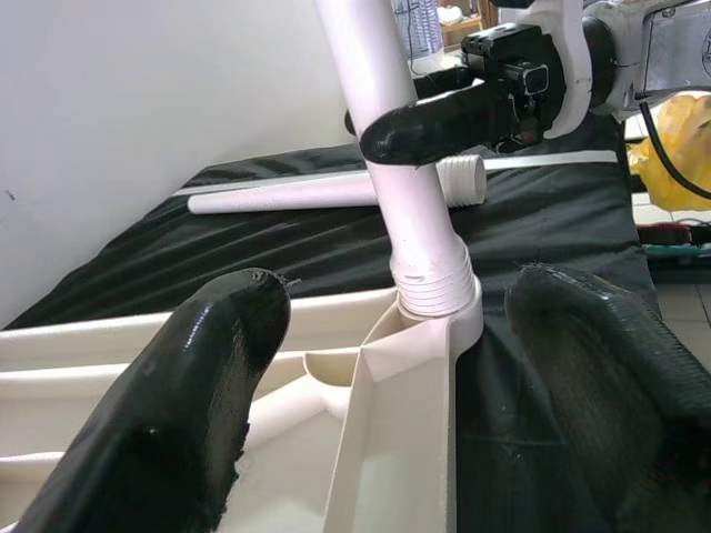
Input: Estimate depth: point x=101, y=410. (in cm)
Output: Roughly 6.0 centimetres.
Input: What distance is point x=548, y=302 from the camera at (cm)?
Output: Roughly 8.4 centimetres.
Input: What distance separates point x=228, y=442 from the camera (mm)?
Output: Roughly 70 millimetres.
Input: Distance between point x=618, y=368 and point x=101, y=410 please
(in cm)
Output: Roughly 7.4 centimetres.
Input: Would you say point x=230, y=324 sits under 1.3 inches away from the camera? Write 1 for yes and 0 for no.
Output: 0
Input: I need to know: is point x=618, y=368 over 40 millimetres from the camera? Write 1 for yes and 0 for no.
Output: 1
